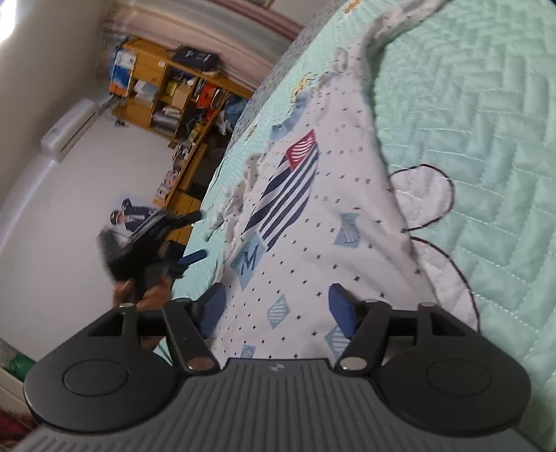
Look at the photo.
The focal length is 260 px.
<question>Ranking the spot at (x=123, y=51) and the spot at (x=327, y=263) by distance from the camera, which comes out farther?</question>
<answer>Between the spot at (x=123, y=51) and the spot at (x=327, y=263), the greater distance from the camera belongs to the spot at (x=123, y=51).</answer>
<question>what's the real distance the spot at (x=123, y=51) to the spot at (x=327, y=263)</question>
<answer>The Euclidean distance from the spot at (x=123, y=51) to the spot at (x=327, y=263) measures 114.8 inches.</answer>
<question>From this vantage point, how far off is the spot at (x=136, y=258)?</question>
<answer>The spot at (x=136, y=258) has a depth from the camera of 13.4 inches.</answer>
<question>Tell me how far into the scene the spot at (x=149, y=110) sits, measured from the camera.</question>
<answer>The spot at (x=149, y=110) appears at a camera distance of 97.3 inches.</answer>
